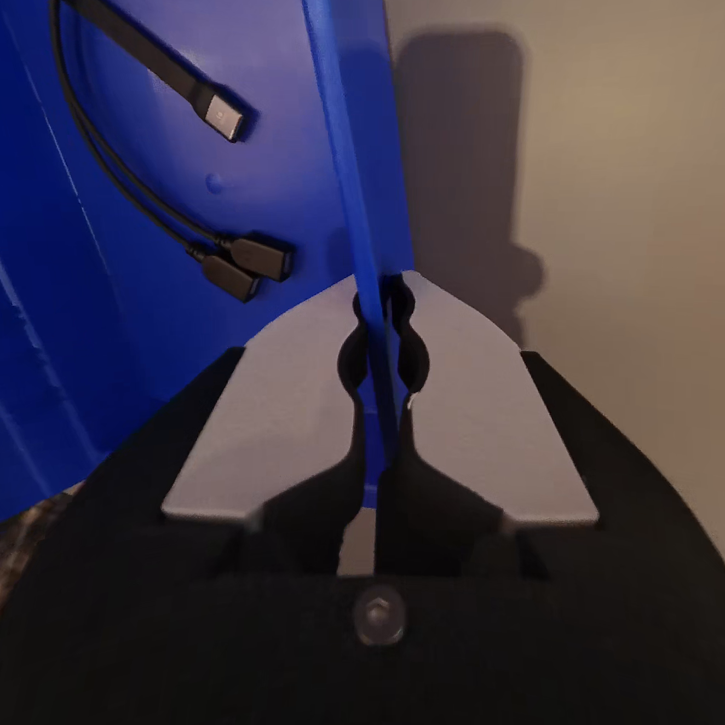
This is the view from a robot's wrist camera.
Quick one: how much further out is pixel (63, 122) than pixel (556, 414)? Use centimeters.
approx. 13.0 centimetres
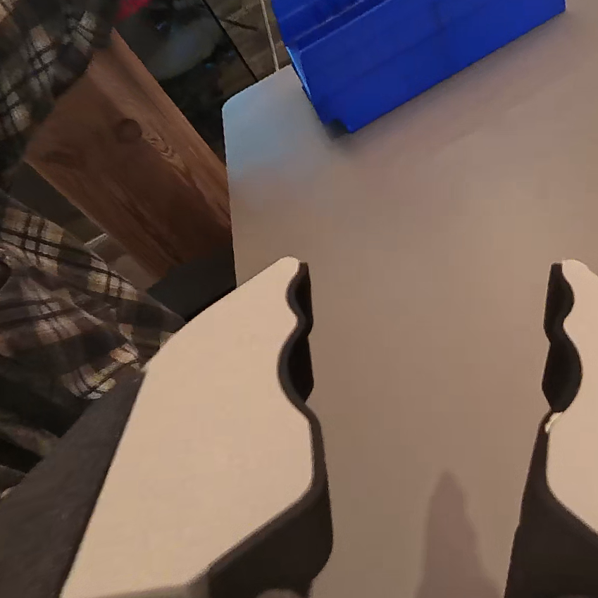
Quick one: how much further out is pixel (94, 213) than pixel (553, 128)? Use centimeters.
approx. 53.7 centimetres
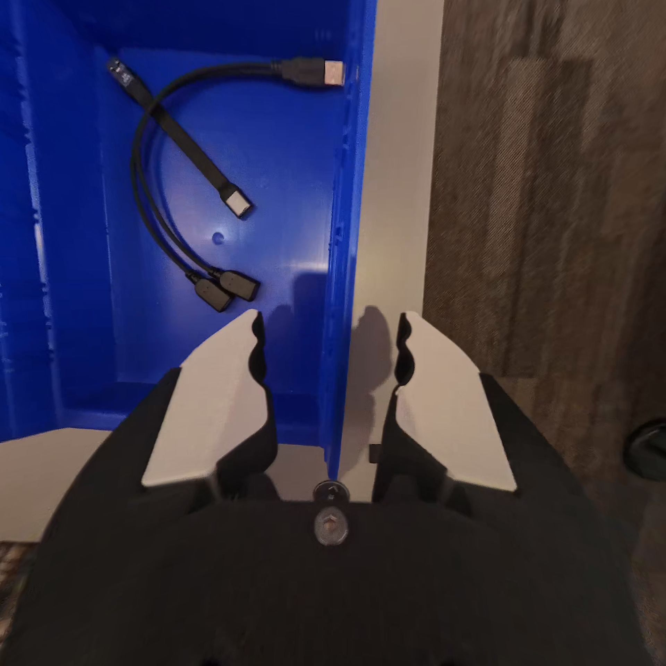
Quick one: how much further out is pixel (459, 134) than pixel (45, 631)? Use centimeters.
approx. 83.8 centimetres
